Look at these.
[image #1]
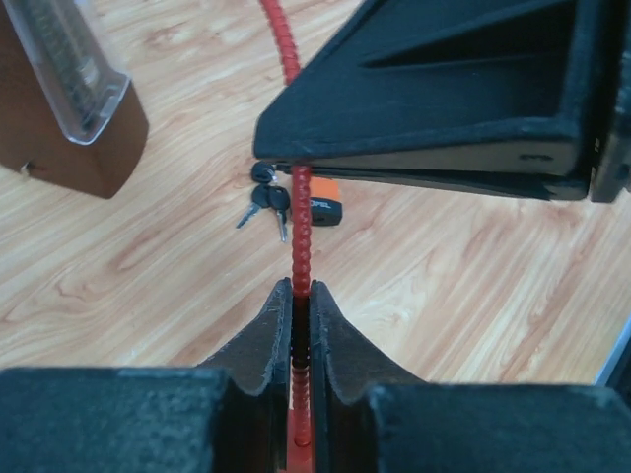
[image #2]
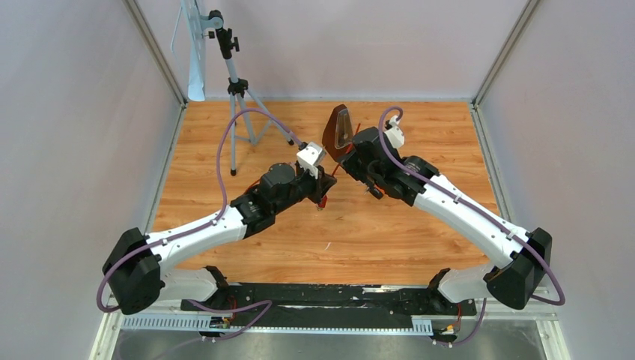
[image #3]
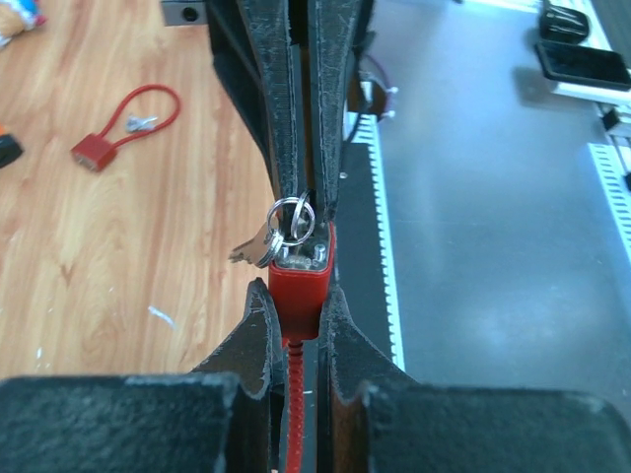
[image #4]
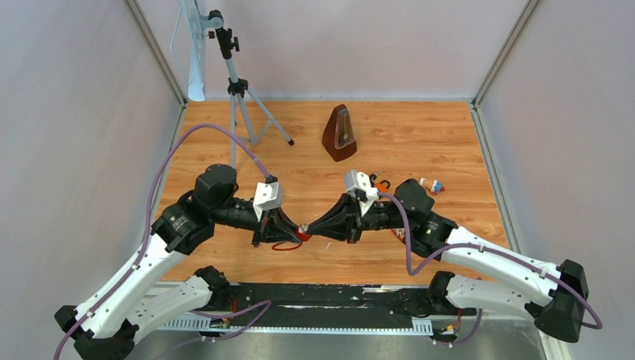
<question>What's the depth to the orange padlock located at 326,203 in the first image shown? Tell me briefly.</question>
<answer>Its depth is about 38.4 cm.</answer>
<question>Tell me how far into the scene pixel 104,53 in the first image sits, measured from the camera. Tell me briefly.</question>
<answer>31.9 cm from the camera.</answer>
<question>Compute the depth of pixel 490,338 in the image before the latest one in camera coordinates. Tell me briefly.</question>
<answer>About 47.0 cm from the camera.</answer>
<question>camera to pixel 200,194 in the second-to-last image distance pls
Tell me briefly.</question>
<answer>46.3 cm, roughly.</answer>
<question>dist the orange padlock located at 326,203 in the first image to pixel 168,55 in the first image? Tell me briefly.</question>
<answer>Somewhere around 24.2 cm.</answer>
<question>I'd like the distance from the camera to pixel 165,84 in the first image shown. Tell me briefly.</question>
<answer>Depth: 43.2 cm.</answer>
